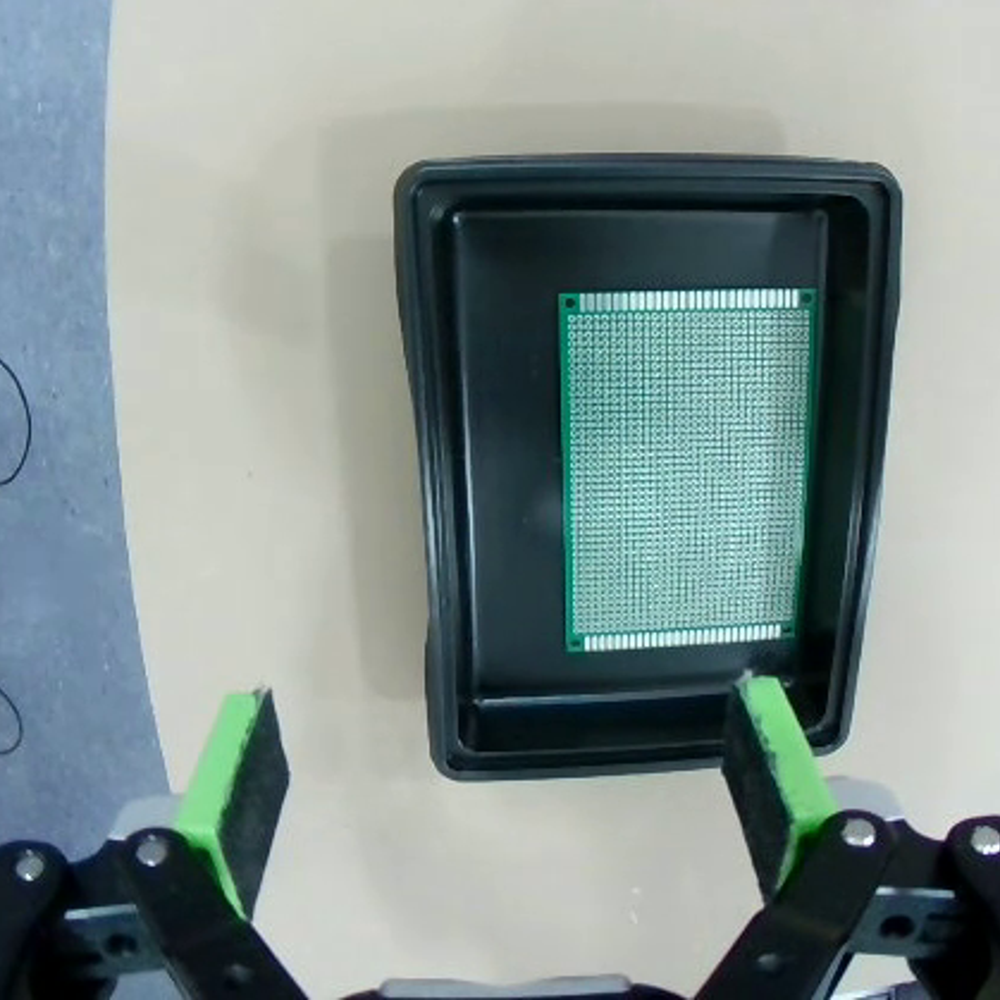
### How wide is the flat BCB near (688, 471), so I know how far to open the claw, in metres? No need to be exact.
Something like 0.08m.

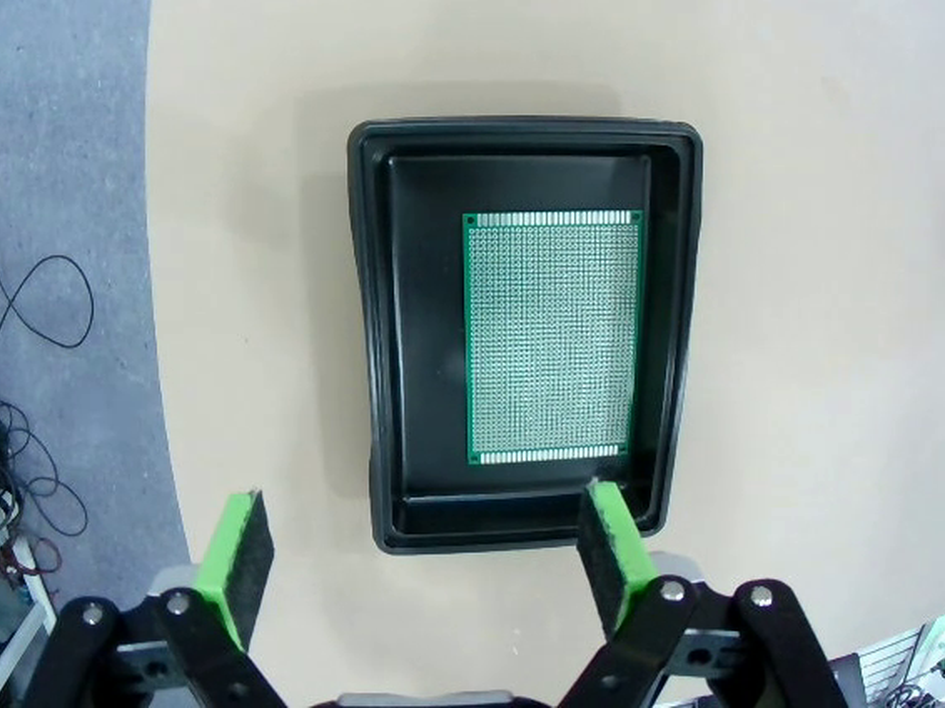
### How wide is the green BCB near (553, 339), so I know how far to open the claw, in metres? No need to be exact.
Something like 0.08m.

